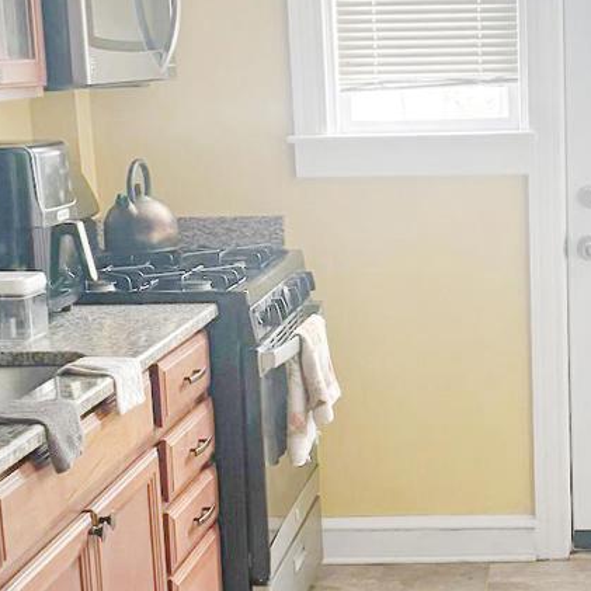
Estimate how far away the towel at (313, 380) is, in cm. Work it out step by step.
Edges: (312, 314), (313, 458)
Real size ~ 36.5 cm
Size in pixels = sqrt((313 - 312)**2 + (458 - 314)**2) = 144 px
Focal length ~ 1620 px
Distance from the camera = focal length * real size / size in pixels = 1620 * 36.5 / 144 = 410.6 cm
